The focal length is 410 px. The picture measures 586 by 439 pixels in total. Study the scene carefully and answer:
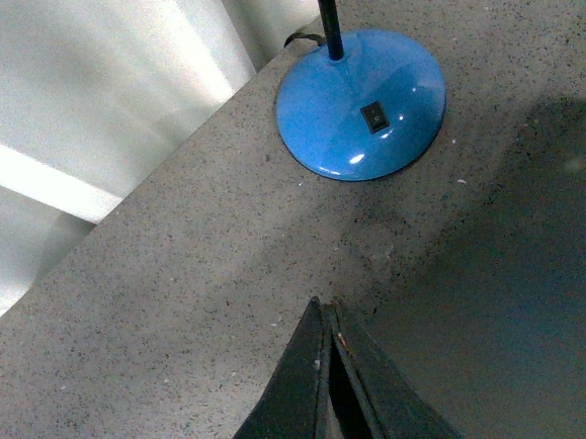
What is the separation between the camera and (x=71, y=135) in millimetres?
302

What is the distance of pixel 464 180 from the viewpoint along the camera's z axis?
307mm

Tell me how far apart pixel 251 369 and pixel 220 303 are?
0.187 ft

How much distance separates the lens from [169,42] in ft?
1.008

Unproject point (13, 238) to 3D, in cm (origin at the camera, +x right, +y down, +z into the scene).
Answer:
(-24.4, 1.6, 34.3)

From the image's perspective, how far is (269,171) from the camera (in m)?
0.350

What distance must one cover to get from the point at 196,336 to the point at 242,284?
0.055m

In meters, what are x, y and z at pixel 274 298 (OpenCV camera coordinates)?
(-0.014, 0.062, 0.313)

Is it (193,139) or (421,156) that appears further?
(193,139)

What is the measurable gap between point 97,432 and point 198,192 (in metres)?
0.213

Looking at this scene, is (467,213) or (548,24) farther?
(548,24)

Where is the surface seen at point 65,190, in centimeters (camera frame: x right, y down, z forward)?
(-18.6, -2.4, 32.3)

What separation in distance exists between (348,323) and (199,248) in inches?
10.66

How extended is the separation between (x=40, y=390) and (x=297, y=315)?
0.236 m

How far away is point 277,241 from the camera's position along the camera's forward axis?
32.8 centimetres

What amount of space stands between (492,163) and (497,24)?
12.7 centimetres

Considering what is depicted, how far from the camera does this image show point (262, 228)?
33.4 centimetres

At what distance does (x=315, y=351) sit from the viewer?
0.253 feet

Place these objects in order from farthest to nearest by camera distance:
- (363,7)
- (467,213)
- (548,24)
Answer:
(363,7) > (548,24) > (467,213)

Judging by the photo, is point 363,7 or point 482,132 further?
point 363,7

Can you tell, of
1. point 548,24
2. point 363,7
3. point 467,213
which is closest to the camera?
point 467,213

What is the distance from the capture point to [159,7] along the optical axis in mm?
276

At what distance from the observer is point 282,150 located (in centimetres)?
35.3
